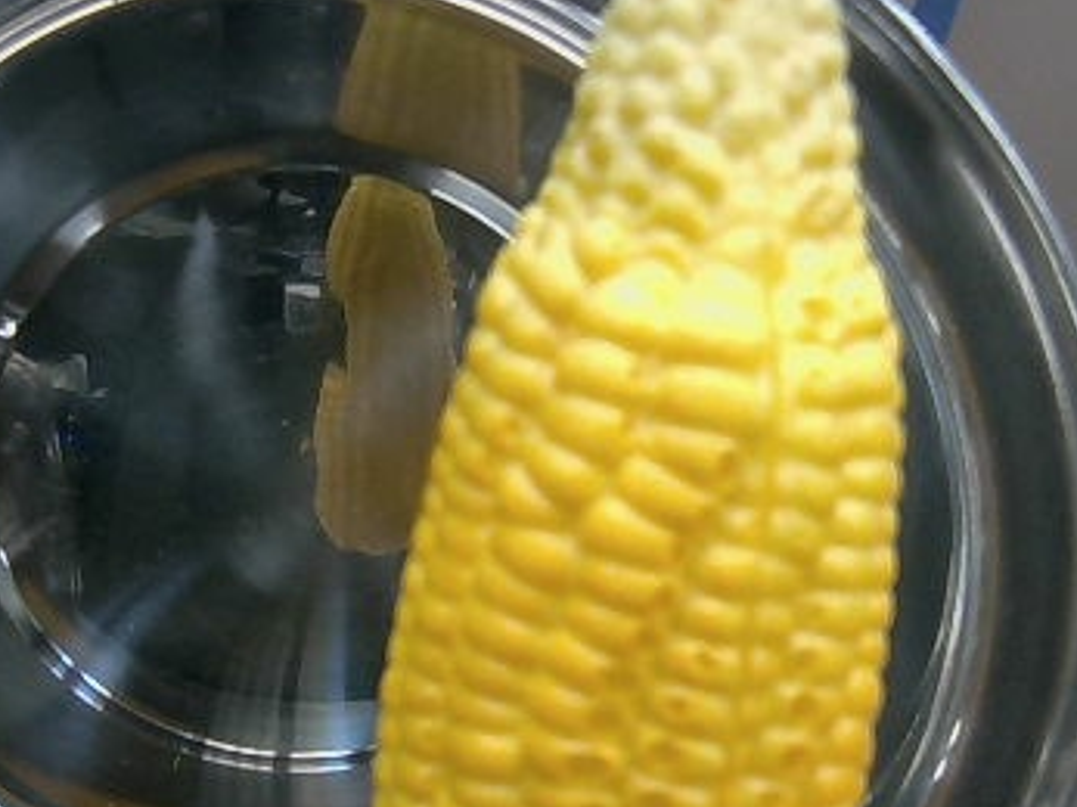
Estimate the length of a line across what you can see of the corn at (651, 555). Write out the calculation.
Physical size ≈ 4.1 cm
Endpoints: (420, 517), (891, 596)
Size in pixels = √((891 − 420)² + (596 − 517)²) = 478 px
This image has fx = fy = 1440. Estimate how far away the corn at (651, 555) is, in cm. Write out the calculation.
Distance from the camera = focal length × physical size ÷ size in pixels = 1440 × 4.1 ÷ 478 = 12.4 cm
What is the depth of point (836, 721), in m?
0.121
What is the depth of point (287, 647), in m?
0.310
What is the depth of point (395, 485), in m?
0.297
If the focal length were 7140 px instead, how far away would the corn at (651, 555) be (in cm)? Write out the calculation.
Distance from the camera = focal length × physical size ÷ size in pixels = 7140 × 4.1 ÷ 478 = 61.2 cm
